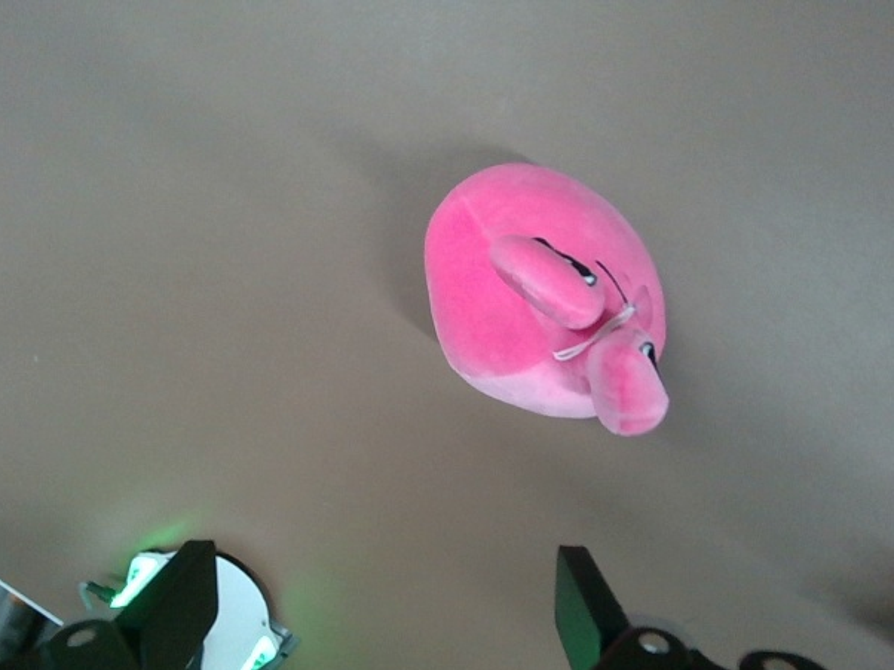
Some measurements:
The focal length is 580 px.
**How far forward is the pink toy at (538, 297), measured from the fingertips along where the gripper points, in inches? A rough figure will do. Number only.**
4

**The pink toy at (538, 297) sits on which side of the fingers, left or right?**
right

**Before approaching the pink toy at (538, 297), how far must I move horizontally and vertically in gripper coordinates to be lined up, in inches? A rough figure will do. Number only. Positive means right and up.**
(3, 3)

